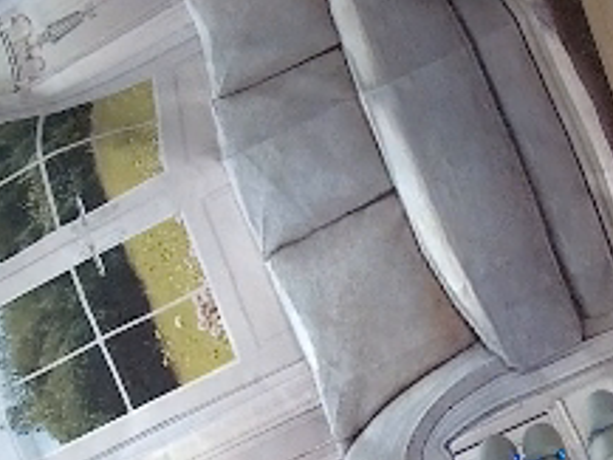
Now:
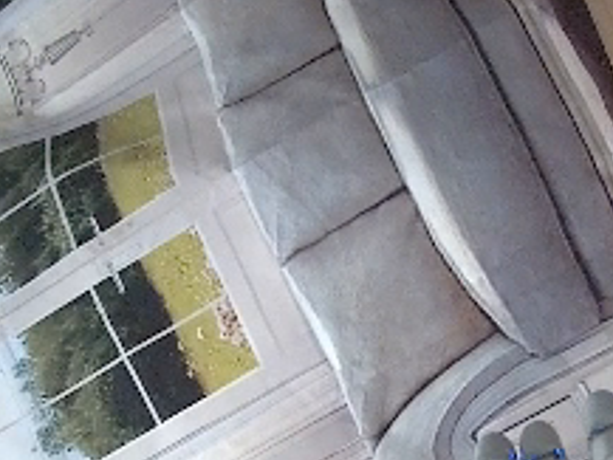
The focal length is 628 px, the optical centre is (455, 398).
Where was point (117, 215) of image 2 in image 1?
[103, 198]
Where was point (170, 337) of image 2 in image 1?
[148, 323]
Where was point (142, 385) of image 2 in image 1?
[116, 370]
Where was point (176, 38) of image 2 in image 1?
[178, 26]
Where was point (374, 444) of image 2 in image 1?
[345, 447]
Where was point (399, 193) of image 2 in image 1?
[388, 195]
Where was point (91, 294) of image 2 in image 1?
[71, 275]
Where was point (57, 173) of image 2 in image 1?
[47, 151]
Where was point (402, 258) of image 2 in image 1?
[387, 261]
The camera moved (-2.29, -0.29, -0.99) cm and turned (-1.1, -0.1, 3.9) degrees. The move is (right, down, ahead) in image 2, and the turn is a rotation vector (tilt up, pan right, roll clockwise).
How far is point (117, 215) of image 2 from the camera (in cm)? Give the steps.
Match in image 1: (103, 198)
Lens distortion: small, but non-square pixels can throw off triangulation
Depth by eye ≈ 68.5 cm
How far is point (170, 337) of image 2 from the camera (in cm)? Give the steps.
Match in image 1: (148, 323)
Lens distortion: small, but non-square pixels can throw off triangulation
Depth by eye ≈ 68.2 cm
